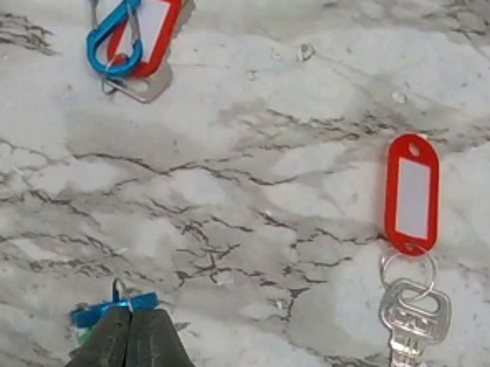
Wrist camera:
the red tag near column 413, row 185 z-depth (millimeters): 246
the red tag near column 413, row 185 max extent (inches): 1.9
